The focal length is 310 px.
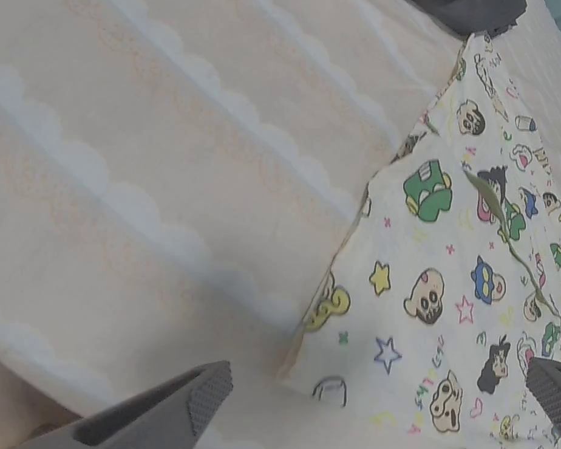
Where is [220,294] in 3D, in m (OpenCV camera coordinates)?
(-0.030, 0.034, 0.157)

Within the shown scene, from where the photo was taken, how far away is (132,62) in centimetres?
15.1

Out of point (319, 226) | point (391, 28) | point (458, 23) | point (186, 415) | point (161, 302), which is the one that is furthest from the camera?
point (458, 23)

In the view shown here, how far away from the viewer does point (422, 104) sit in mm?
245

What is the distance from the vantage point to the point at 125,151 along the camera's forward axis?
0.481 ft

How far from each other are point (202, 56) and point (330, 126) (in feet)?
0.294

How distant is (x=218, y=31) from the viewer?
175 millimetres

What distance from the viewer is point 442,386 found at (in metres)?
0.208

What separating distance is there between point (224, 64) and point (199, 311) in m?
0.133

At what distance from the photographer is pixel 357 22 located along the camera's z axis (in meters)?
0.224

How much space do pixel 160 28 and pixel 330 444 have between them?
0.256m

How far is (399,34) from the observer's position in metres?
0.245

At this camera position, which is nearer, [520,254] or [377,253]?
[377,253]

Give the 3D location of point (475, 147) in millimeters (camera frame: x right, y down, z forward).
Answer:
(191, -78, 268)

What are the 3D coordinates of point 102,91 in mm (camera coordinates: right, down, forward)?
(-89, -62, 144)

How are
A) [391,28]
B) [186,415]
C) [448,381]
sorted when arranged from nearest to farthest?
[186,415], [448,381], [391,28]

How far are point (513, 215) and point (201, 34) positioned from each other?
13.43 inches

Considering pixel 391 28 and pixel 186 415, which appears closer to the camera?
pixel 186 415

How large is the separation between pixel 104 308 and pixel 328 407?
5.07 inches

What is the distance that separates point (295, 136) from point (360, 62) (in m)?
0.094

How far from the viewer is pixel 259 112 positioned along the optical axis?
0.592 ft

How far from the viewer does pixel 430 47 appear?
26.3 centimetres

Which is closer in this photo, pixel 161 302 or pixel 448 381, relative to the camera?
pixel 161 302
